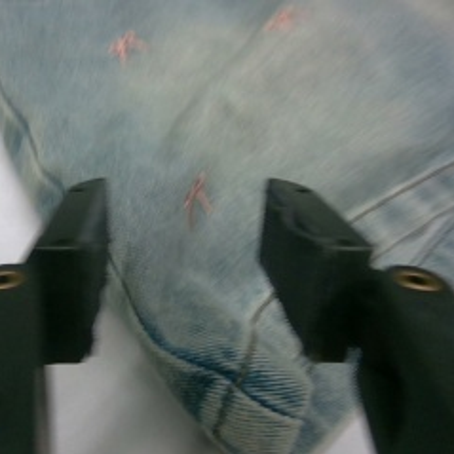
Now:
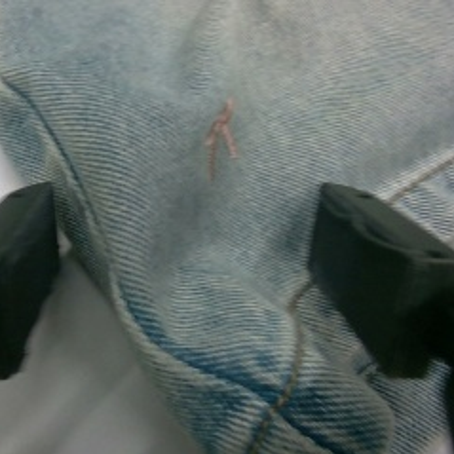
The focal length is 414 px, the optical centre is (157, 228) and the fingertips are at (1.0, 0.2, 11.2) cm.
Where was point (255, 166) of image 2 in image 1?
[227, 217]
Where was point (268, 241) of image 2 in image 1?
[238, 271]
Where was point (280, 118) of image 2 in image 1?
[244, 185]
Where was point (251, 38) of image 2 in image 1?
[221, 130]
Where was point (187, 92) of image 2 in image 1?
[171, 169]
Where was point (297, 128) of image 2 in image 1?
[256, 191]
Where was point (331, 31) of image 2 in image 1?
[277, 124]
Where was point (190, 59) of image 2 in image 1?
[175, 145]
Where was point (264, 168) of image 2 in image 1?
[235, 218]
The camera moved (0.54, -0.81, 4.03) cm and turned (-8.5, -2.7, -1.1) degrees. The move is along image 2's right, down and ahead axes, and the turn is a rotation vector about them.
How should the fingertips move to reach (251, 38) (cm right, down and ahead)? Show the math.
Match in image 1: (221, 130)
Lens distortion: small
Without the rotation = (221, 130) rotated by (8.5, 2.7, 1.1) degrees = (247, 63)
Disparity in y = 63 − 38 = 25 px
Pixels from centre = 63 − 228 = -165 px
Depth = (focal length × move down − pixels from centre × move ahead) / disparity = (414 × (-0.81) − (-165) × 4.03) / 25 = (-335.34 − (-664.95)) / 25 = 329.61 / 25 = 13.2 cm
Right of the camera = (x − centre x) × depth / focal length = (251 − 157) × 13.2 / 414 = 3.0 cm
Down from the camera = (y − centre y) × depth / focal length = (38 − 228) × 13.2 / 414 = -6.1 cm
Offset = (right, down, depth) − fingertips = (3.0, -6.1, 13.2) − (1.0, 0.2, 11.2) = (2.0, -6.3, 2.0) cm
Would closing now pinch that exact spot? no
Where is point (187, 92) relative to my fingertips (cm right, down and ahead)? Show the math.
Match in image 1: (171, 169)
Lens distortion: small, but the point shifts too little to triangulate reliably
Depth ≈ 11.0 cm
Right of the camera = (x − centre x) × depth / focal length = (187 − 157) × 11.0 / 414 = 0.8 cm
Down from the camera = (y − centre y) × depth / focal length = (92 − 228) × 11.0 / 414 = -3.6 cm
Offset = (right, down, depth) − fingertips = (0.8, -3.6, 11.0) − (1.0, 0.2, 11.2) = (-0.2, -3.8, -0.2) cm
Would closing now pinch that exact spot? no
